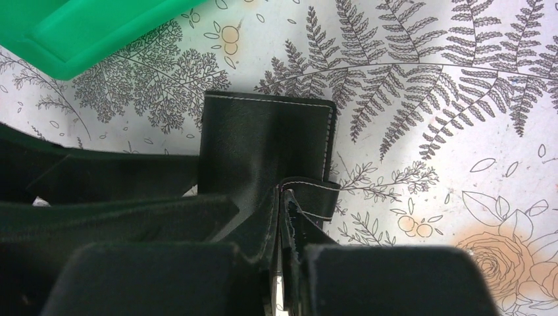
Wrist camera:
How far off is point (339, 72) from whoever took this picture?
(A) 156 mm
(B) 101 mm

(A)

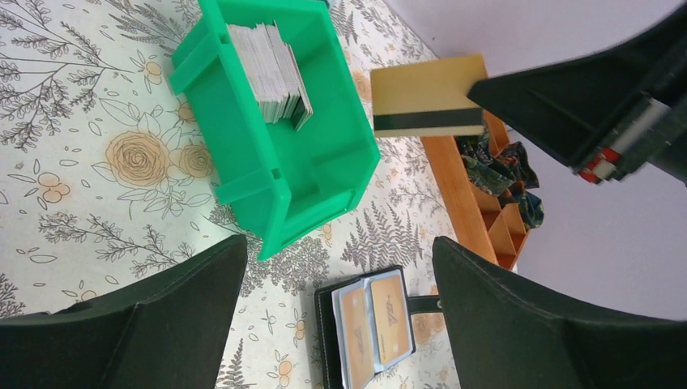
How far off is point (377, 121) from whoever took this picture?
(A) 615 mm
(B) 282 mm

(B)

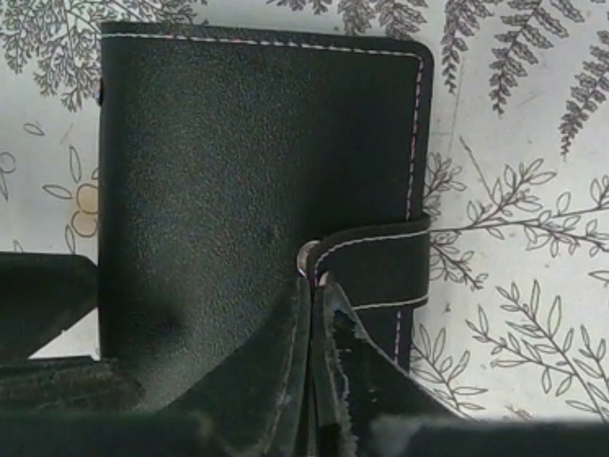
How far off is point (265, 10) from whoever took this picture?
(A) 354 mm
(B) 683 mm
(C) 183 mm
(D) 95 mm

(C)

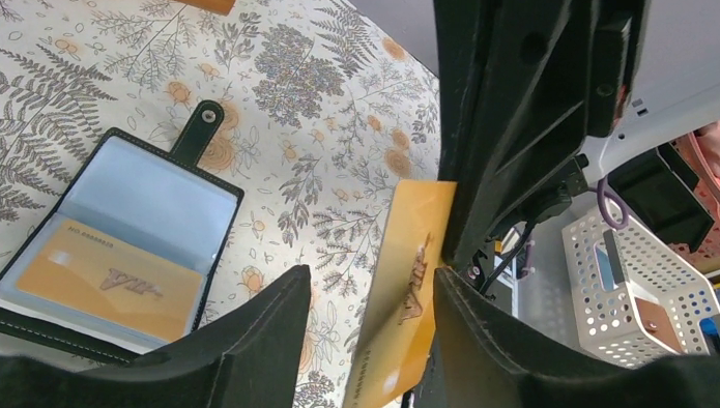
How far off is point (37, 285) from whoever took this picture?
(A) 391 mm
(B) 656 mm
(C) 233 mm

(C)

